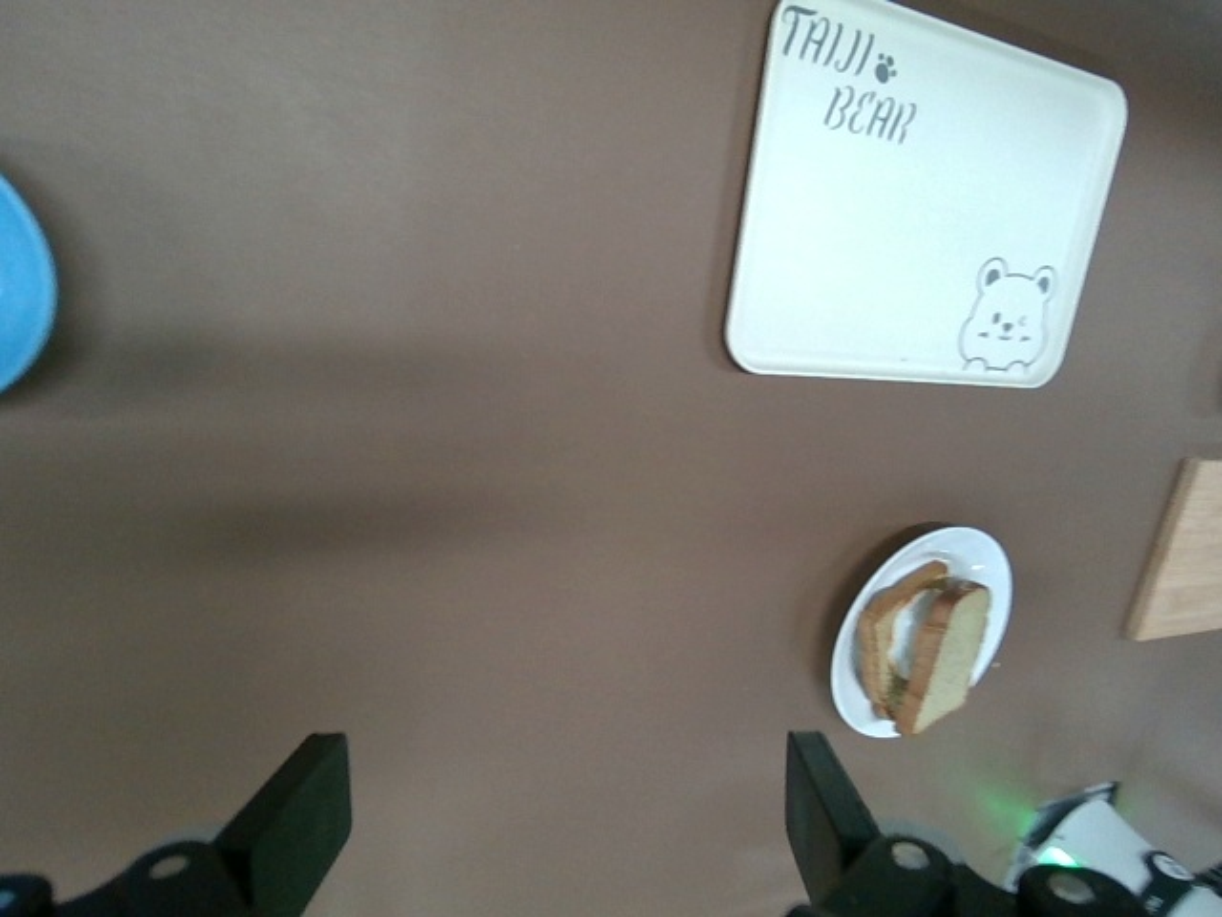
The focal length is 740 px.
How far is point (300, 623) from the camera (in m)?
0.474
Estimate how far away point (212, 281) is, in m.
0.397
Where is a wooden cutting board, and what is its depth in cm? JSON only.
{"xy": [1180, 583], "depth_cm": 93.2}
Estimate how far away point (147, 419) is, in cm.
40.4
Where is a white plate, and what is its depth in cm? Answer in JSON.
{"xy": [974, 554], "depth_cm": 70.7}
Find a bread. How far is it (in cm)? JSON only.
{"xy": [948, 640], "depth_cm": 65.7}
